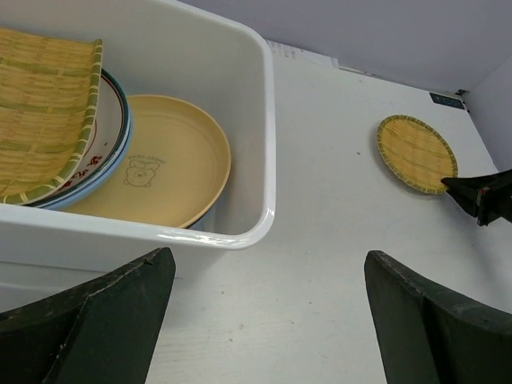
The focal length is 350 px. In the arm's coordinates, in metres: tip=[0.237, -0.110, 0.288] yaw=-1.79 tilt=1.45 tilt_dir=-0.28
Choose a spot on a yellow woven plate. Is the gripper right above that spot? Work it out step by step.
Yellow woven plate: at (48, 74)
Going straight down, the gripper lands at: (169, 361)
Error right in the picture ~ -0.173 m
Error up in the picture ~ 0.234 m
Picture right, in the arm's axes = (cos(yaw), sin(yaw)) = (cos(-1.79), sin(-1.79)) = (-0.217, -0.976)
Picture up, in the arm's axes = (-sin(yaw), cos(yaw)) = (0.976, -0.217)
Move = error right * picture right + error up * picture up = -0.173 * (-0.217, -0.976) + 0.234 * (0.976, -0.217) = (0.266, 0.118) m
New position = tip + move = (0.237, -0.110) + (0.266, 0.118) = (0.503, 0.008) m
Distance to move = sqrt(0.266**2 + 0.118**2) = 0.291 m
Lined up (within 0.02 m)? 0.291 >= 0.02, so no
